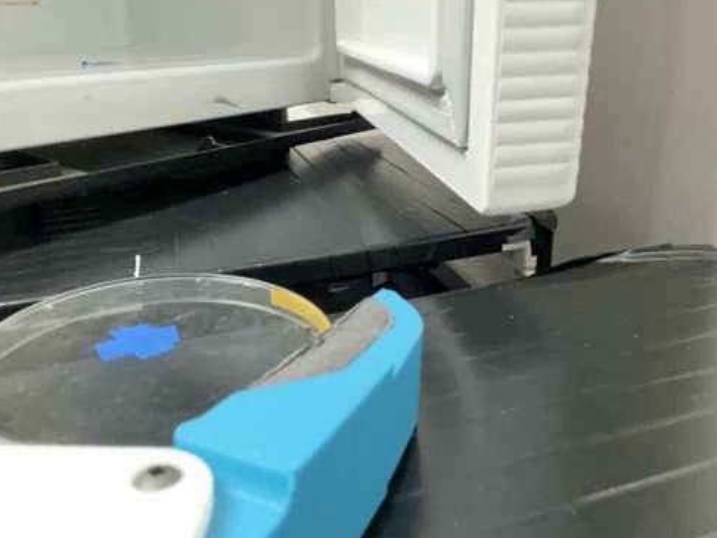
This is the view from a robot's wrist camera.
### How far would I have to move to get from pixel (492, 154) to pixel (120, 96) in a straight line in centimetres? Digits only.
25.9

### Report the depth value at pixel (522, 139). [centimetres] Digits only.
22.1

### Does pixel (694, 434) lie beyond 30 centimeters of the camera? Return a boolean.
False

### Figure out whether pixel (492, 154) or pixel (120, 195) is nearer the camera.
pixel (492, 154)

